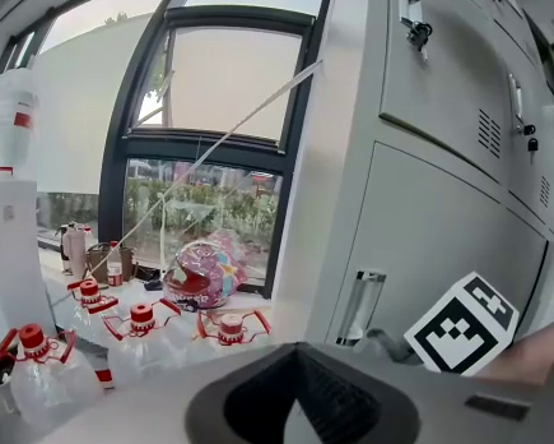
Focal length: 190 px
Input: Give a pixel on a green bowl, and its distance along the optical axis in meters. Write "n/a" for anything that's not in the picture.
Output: n/a
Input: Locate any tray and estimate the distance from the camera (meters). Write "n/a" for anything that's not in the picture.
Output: n/a
